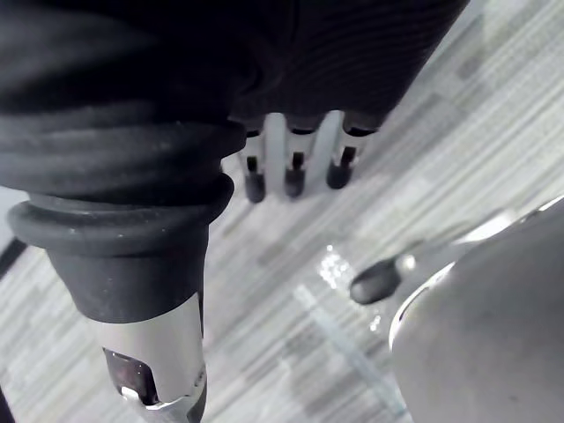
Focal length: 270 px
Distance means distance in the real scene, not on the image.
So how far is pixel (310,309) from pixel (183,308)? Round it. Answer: Around 52 centimeters, point to point.
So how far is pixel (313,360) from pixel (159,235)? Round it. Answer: Around 59 centimeters, point to point.
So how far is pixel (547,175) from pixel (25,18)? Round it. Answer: Around 70 centimeters, point to point.
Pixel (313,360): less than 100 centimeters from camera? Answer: Yes
